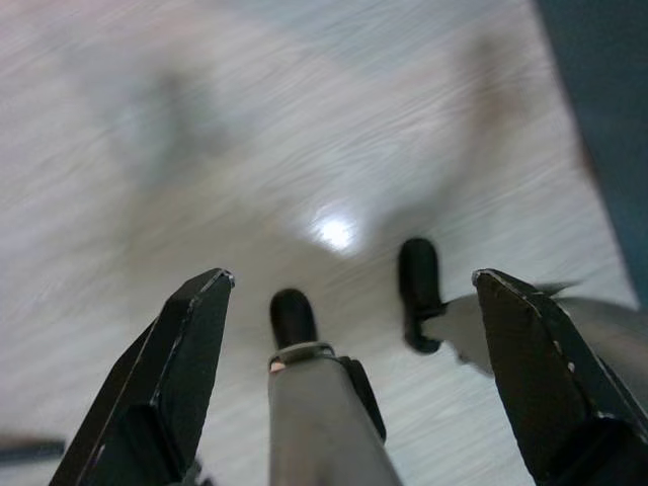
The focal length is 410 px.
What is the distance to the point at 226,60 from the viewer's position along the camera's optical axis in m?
0.60

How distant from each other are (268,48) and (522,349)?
0.62m

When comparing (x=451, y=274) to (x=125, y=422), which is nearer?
(x=125, y=422)

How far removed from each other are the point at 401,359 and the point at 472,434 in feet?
0.65

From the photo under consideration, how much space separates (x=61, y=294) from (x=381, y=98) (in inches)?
21.99

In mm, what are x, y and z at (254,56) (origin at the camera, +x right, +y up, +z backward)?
(-106, 275, -605)

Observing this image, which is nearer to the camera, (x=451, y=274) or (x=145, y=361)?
(x=145, y=361)

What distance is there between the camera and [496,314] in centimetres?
10.0

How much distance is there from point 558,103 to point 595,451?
0.75 m

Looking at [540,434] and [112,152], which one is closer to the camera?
[540,434]

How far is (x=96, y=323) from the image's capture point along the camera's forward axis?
24.28 inches

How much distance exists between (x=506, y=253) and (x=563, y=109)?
256 millimetres

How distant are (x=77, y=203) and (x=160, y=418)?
63.4 cm

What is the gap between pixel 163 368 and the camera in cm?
7.0

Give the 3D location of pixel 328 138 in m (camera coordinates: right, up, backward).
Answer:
(0.003, 0.159, -0.628)

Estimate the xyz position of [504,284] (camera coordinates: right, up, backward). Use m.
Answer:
(0.042, -0.010, -0.097)

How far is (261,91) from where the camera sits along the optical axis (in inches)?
23.92

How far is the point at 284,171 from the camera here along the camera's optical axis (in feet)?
2.06

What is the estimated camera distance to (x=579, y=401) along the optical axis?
0.220 feet

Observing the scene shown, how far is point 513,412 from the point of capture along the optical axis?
8.8 cm

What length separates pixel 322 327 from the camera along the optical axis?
65.6cm
